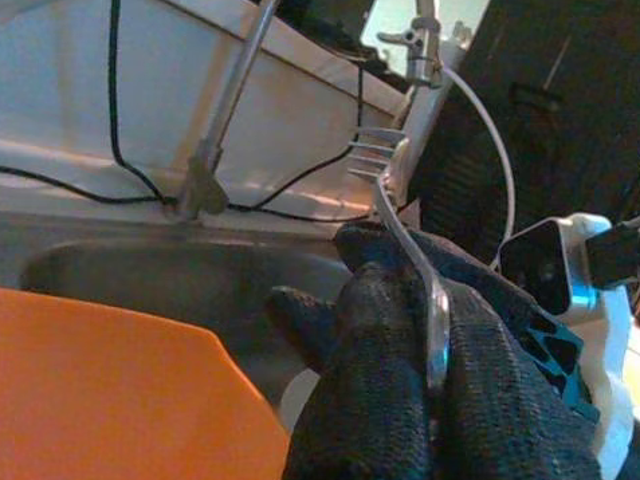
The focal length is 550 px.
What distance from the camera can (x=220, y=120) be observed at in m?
0.580

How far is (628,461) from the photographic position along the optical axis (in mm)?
185

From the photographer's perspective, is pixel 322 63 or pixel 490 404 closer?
pixel 490 404

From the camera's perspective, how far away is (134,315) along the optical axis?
247 millimetres

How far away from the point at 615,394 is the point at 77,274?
16.27 inches

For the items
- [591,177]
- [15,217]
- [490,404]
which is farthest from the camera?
[591,177]

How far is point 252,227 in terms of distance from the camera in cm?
69.0

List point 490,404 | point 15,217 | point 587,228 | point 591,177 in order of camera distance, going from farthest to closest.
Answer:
point 591,177 > point 15,217 > point 587,228 > point 490,404

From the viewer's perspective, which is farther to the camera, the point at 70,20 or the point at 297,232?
the point at 297,232

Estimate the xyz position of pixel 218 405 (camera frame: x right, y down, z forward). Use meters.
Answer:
(-0.044, 0.071, 0.235)

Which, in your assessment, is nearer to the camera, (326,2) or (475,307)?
(475,307)

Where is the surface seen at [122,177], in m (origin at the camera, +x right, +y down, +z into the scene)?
(-0.201, -0.063, 0.573)

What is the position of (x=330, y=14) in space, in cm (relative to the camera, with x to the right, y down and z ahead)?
(1.5, -30.5, 74.1)

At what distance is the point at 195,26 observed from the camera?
56.0 cm

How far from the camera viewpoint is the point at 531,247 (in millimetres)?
216

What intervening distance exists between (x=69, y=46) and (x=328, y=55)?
308 millimetres

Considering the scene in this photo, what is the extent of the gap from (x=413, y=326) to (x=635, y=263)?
0.155 meters

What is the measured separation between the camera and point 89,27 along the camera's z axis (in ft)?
1.581

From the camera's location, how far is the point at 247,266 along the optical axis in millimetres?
635

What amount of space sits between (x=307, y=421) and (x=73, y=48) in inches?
19.90

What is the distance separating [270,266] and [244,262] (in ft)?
0.139

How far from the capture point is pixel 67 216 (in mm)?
485

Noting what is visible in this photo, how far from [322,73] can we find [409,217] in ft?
0.785
